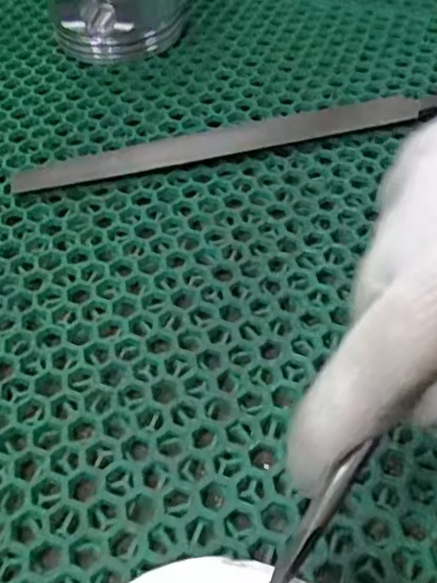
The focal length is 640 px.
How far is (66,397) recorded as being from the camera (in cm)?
23.8

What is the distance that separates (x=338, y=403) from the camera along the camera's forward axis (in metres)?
0.16

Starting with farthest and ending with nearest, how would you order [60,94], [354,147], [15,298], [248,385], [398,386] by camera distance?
1. [60,94]
2. [354,147]
3. [15,298]
4. [248,385]
5. [398,386]

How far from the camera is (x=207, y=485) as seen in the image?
0.696 ft

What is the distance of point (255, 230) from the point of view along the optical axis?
0.926 feet

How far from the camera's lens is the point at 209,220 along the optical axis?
288mm

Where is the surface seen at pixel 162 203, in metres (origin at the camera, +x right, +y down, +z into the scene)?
(-0.026, -0.041, 0.296)

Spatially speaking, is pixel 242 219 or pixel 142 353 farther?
pixel 242 219

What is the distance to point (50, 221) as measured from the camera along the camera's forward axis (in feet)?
0.96

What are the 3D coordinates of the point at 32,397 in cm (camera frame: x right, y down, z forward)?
(-6.7, 3.8, 23.7)

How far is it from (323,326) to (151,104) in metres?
0.17

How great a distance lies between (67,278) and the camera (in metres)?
0.27

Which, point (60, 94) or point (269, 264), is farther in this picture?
point (60, 94)

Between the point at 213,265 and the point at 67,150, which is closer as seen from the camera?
the point at 213,265

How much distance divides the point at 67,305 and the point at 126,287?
0.98 inches

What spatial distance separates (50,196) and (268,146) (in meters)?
0.11

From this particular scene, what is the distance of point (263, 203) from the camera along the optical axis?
0.962 ft

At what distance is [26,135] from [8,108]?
2.8 cm

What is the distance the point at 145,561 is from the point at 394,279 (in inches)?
4.54

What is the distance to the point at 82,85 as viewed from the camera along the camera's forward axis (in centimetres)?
36.0

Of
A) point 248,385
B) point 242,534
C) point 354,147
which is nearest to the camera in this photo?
point 242,534

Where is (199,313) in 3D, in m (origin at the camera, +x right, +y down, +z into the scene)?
(-0.007, 0.009, 0.259)

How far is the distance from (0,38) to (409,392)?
1.184 feet
